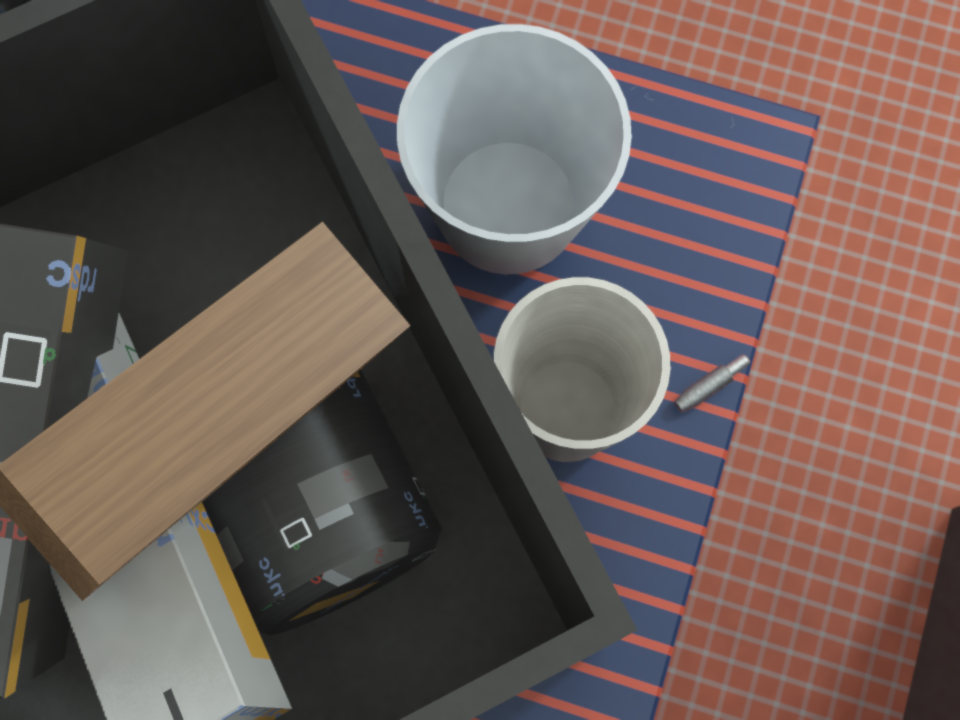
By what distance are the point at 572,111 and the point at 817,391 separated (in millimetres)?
799

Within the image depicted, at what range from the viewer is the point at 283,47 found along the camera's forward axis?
528mm

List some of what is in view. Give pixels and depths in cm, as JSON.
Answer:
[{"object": "cup", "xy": [583, 365], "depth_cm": 58.1}]

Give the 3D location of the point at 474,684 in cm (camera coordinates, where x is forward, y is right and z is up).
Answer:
(43.5, -0.2, -10.5)

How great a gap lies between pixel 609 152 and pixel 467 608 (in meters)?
0.20

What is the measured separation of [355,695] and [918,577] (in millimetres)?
847

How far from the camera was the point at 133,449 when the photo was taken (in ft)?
1.36

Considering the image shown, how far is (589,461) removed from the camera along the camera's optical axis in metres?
0.57

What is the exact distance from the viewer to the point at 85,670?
21.63 inches

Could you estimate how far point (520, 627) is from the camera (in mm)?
555

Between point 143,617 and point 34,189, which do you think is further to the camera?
point 34,189

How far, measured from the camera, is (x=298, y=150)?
1.989 feet

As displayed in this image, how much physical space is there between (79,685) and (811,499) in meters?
0.87

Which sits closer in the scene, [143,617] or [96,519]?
[96,519]

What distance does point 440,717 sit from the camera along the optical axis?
0.43m

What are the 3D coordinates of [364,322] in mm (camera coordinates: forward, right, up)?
(453, -39, 13)

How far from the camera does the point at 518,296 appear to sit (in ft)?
1.95

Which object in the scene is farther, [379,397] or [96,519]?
[379,397]
